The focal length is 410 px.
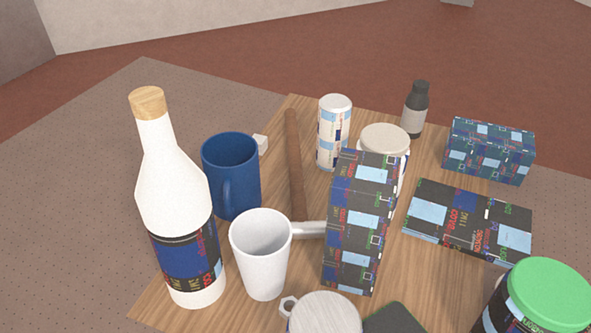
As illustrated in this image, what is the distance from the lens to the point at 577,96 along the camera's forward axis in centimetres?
218.5

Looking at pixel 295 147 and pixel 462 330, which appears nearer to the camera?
pixel 462 330

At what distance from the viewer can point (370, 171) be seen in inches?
17.85

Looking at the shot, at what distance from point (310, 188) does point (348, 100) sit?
16.1 centimetres

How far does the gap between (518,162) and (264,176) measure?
1.385 ft

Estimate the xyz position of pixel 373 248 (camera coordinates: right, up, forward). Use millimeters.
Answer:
(91, -96, 483)

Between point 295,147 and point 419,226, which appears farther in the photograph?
point 295,147

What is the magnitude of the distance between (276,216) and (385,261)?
18.7cm

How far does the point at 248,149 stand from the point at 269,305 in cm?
23.6

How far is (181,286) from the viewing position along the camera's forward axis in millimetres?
501

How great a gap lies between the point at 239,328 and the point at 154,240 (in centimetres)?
16.3

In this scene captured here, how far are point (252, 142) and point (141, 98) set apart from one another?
0.274 meters

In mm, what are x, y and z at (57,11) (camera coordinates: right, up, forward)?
(-1346, 876, 2339)

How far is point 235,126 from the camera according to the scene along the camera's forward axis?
830 mm

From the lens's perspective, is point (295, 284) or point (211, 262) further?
point (295, 284)

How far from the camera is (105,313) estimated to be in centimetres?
53.3

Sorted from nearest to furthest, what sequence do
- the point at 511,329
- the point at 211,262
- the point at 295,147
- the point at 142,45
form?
the point at 511,329, the point at 211,262, the point at 295,147, the point at 142,45

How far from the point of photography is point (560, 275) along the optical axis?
403 millimetres

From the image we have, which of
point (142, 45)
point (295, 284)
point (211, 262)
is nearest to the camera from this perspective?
point (211, 262)

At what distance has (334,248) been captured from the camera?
0.504m

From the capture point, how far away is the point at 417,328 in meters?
0.512

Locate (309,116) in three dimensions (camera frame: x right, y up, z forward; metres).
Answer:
(0.029, 0.103, 0.857)

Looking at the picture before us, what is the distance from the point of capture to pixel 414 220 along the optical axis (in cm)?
63.7
